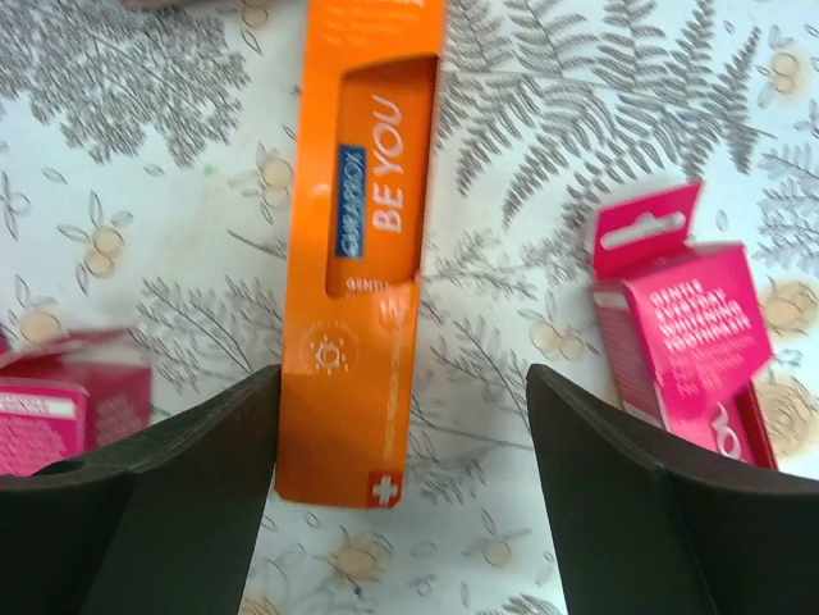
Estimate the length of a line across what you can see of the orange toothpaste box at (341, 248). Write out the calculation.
Physical span ≈ 3.6 cm
Edge pixels: (291, 244), (420, 256)
Span in the image = √((420 - 291)² + (256 - 244)²) = 130 px
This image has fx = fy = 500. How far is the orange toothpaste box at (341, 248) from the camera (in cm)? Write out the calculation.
Distance = focal length × physical span / span in the image = 500 × 3.6 / 130 = 13.8 cm
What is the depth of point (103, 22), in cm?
16.3
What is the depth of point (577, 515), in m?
0.105
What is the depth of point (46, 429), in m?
0.131
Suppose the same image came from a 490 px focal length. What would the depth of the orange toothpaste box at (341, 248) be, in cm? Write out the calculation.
Distance = focal length × physical span / span in the image = 490 × 3.6 / 130 = 13.6 cm
